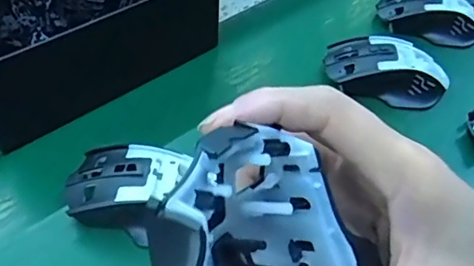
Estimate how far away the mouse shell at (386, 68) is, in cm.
47.8
